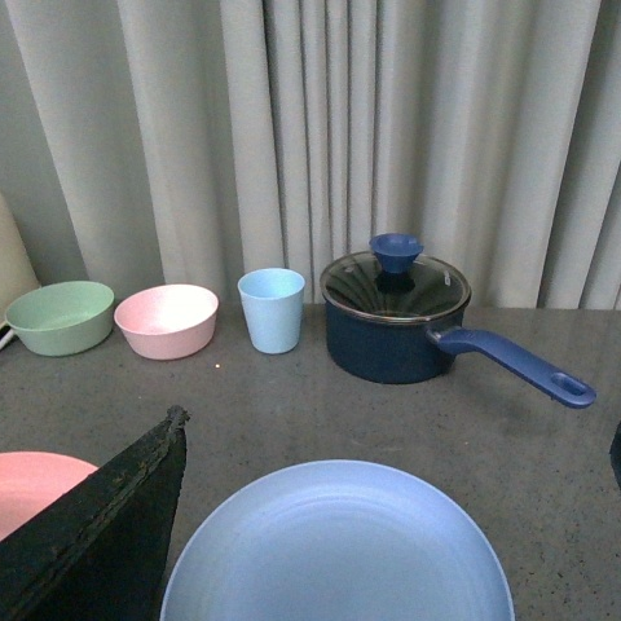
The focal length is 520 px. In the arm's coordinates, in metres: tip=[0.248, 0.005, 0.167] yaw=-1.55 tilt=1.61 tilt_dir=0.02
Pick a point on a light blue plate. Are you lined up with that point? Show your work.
Light blue plate: at (338, 551)
Where the gripper would land, going straight down: below the picture
Offset right in the picture ≈ -0.025 m
Offset up in the picture ≈ 0.182 m
Picture right, in the arm's axes = (cos(yaw), sin(yaw)) = (cos(-1.55), sin(-1.55)) = (0.021, -1.000)
Picture up, in the arm's axes = (-sin(yaw), cos(yaw)) = (1.000, 0.021)
Move = offset right × picture right + offset up × picture up = -0.025 × (0.021, -1.000) + 0.182 × (1.000, 0.021) = (0.181, 0.029) m
New position = tip + move = (0.248, 0.005) + (0.181, 0.029) = (0.429, 0.034) m
Length of the move = √(0.181² + 0.029²) = 0.183 m
Lined up (within 0.02 m)? 0.183 ≥ 0.02, so no
